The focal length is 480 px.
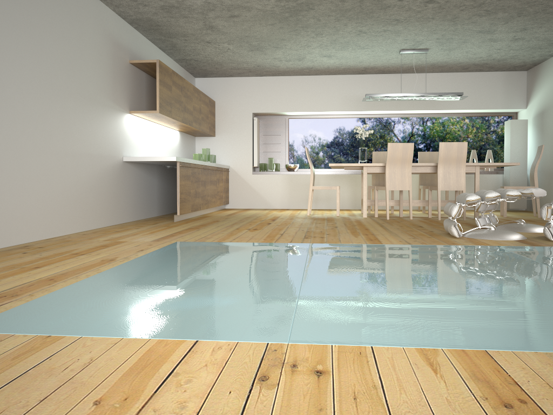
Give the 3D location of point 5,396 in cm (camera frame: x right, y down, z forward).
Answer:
(-63, 47, 111)

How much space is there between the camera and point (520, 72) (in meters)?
8.42

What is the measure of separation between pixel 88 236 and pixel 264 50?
4043 mm

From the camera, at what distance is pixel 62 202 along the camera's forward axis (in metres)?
4.42

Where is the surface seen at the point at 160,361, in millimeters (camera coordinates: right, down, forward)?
(-321, 465, 1326)

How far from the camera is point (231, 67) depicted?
8.14 metres

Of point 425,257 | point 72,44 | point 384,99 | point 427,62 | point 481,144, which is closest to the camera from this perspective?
point 425,257

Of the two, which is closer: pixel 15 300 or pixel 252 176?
pixel 15 300

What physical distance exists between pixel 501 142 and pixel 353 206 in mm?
3013

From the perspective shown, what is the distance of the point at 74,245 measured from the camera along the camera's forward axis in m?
3.74

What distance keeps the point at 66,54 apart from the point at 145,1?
1.18 m

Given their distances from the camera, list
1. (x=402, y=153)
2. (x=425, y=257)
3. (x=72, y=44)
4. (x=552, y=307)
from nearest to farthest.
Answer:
(x=552, y=307), (x=425, y=257), (x=72, y=44), (x=402, y=153)

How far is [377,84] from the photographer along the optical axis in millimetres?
8661

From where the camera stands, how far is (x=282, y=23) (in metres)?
5.89

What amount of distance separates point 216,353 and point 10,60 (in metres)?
3.32

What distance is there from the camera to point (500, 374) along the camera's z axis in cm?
124

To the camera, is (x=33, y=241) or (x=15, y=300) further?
(x=33, y=241)

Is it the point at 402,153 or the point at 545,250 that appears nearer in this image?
the point at 545,250

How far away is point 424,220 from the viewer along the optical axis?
627cm

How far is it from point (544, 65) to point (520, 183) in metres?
1.95

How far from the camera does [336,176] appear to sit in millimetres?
8770

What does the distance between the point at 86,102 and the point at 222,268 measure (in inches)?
118

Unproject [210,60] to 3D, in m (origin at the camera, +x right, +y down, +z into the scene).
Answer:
(-1.06, -2.13, 7.71)
